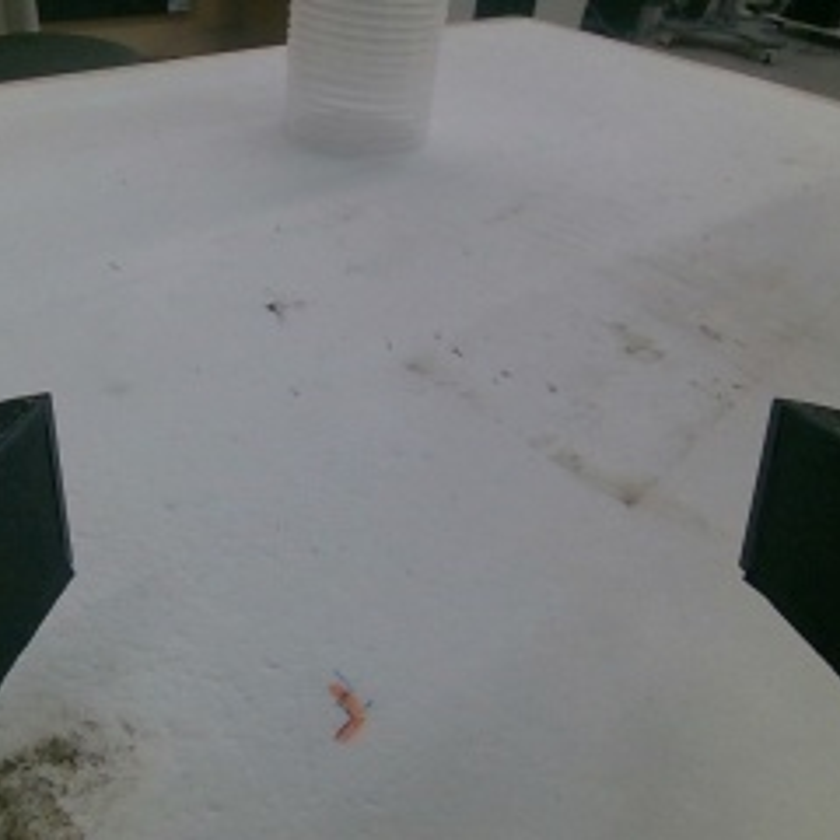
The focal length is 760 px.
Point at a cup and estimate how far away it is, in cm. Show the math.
Location: (365, 43)
Edge pixels: (288, 77), (432, 77)
Span in the image = 432 - 288 = 144 px
True span ≈ 6.6 cm
Depth = focal length × true span / span in the image = 760 × 6.6 / 144 = 34.8 cm
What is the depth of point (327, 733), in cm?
13.2
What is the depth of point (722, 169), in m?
0.404
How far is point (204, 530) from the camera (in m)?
0.166
